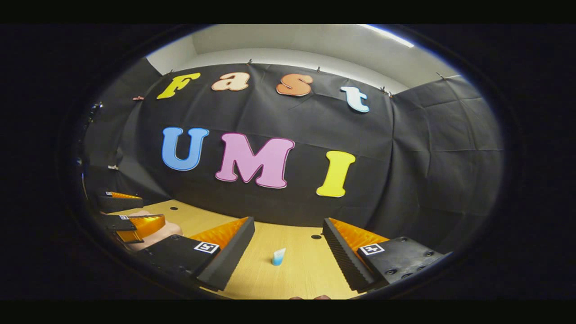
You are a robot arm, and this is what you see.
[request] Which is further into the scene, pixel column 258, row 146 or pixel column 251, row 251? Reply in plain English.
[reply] pixel column 258, row 146
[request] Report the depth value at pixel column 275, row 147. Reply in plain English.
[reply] Approximately 62.9 cm.
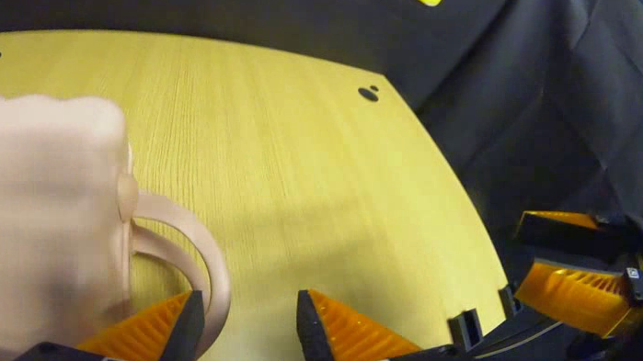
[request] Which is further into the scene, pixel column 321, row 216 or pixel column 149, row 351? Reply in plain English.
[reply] pixel column 321, row 216
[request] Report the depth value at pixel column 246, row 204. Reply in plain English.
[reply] Approximately 29.6 cm.
